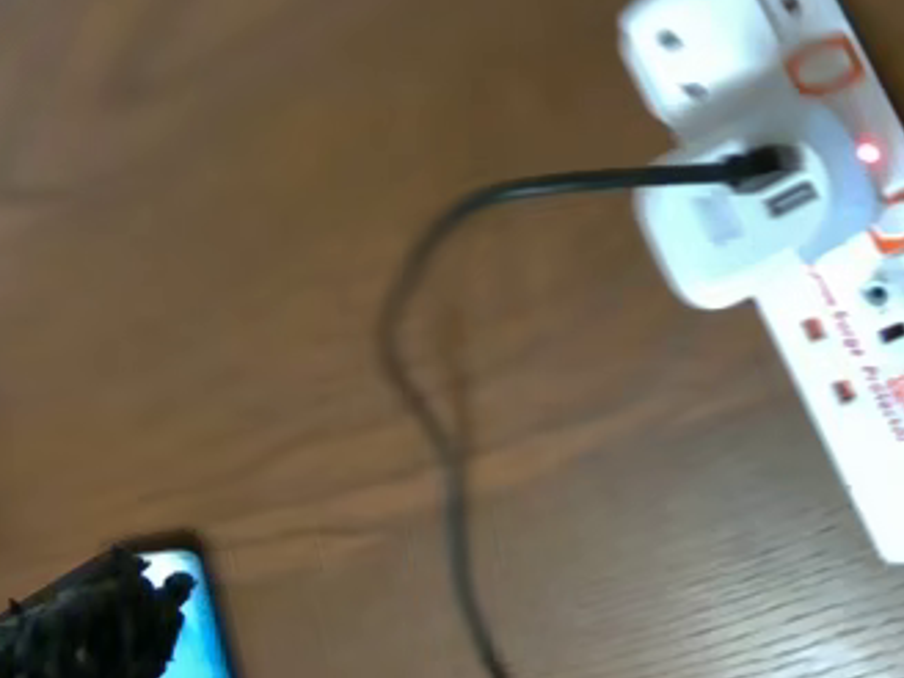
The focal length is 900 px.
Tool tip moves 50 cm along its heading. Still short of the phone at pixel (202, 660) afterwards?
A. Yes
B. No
B
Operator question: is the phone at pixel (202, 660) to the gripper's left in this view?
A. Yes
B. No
A
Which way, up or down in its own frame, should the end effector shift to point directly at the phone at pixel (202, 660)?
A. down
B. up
A
